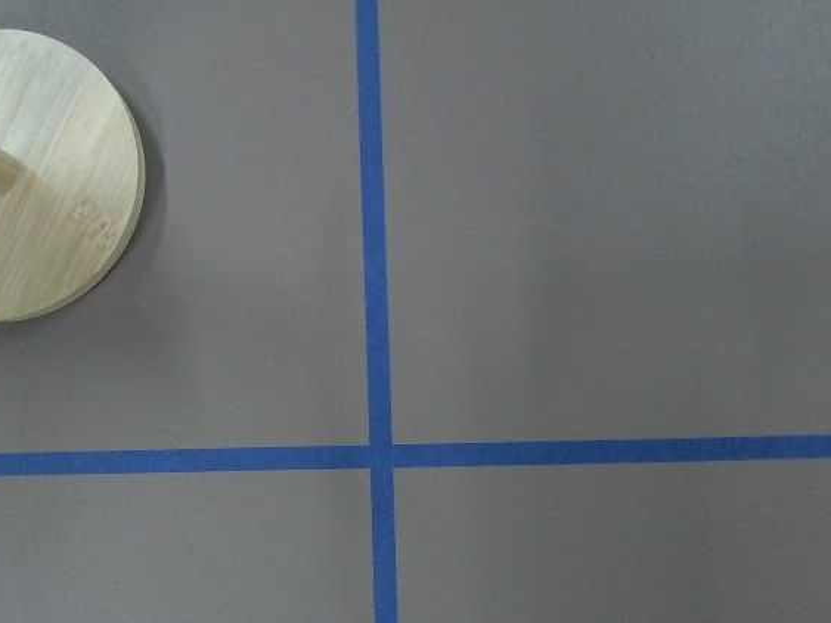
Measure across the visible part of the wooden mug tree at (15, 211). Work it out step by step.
True span ≈ 12.3 cm
Opposite edges: (15, 31), (15, 319)
Span in pixels = 319 − 31 = 288 px
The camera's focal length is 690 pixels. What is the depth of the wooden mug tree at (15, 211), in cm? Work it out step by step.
Distance from the camera = focal length × true span ÷ span in pixels = 690 × 12.3 ÷ 288 = 29.5 cm
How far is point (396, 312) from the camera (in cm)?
29.3
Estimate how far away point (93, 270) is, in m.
0.28
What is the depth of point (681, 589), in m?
0.28
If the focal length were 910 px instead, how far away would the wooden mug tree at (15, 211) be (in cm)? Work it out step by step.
Distance from the camera = focal length × true span ÷ span in pixels = 910 × 12.3 ÷ 288 = 38.9 cm
